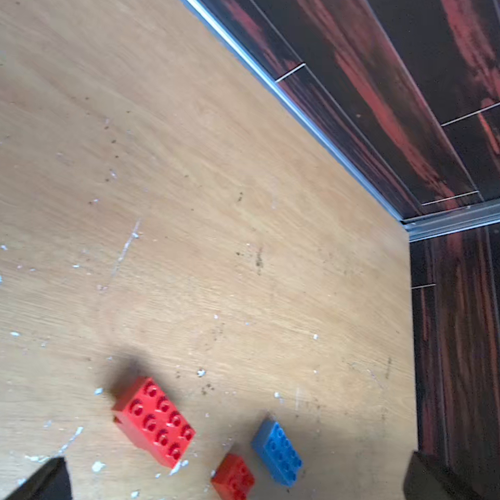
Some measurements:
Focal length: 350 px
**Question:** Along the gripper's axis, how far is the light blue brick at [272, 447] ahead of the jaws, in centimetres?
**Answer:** 19.8 cm.

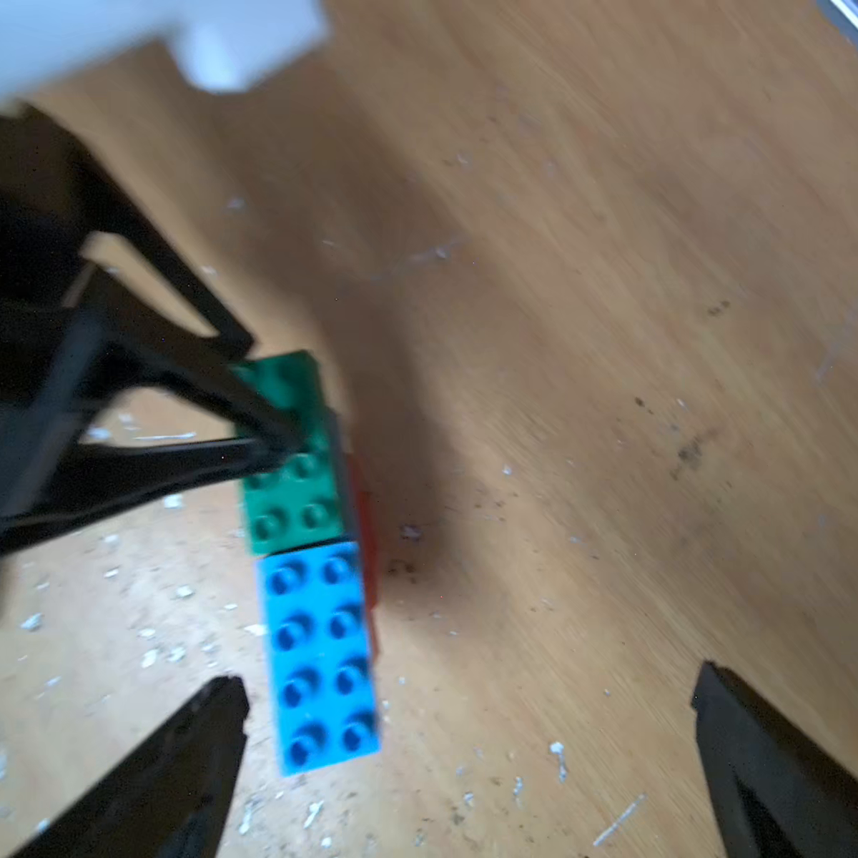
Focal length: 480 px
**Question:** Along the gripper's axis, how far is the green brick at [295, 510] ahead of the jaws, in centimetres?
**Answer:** 6.9 cm.

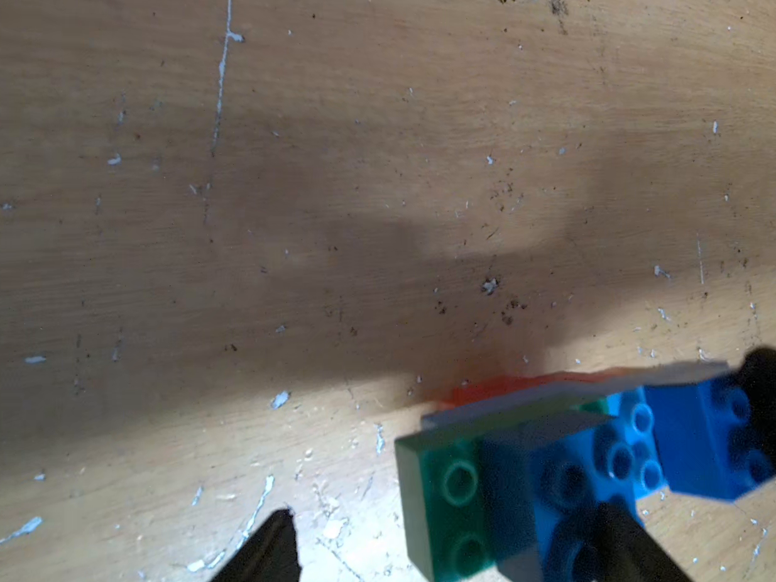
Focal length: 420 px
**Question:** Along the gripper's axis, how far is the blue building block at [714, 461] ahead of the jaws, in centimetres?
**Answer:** 2.3 cm.

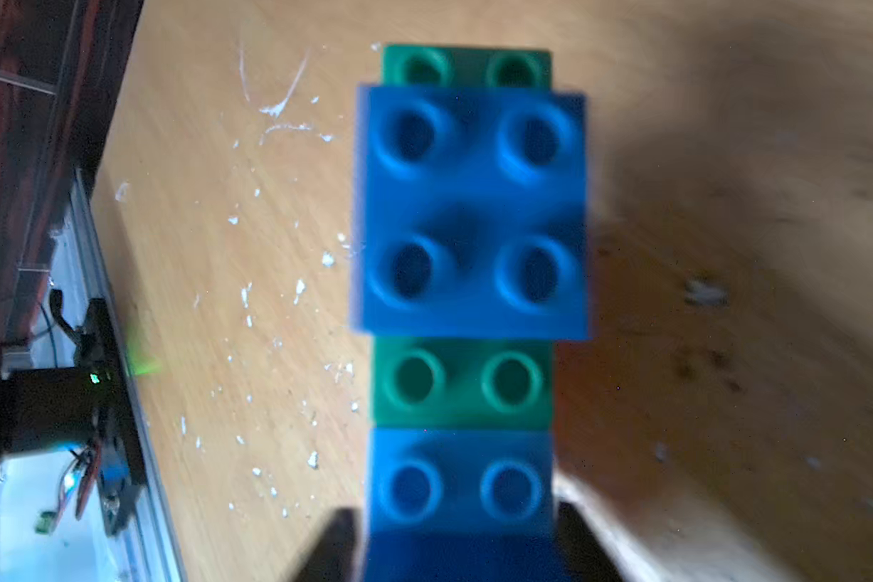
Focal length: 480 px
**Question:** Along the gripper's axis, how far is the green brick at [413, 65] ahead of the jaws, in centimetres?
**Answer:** 2.8 cm.

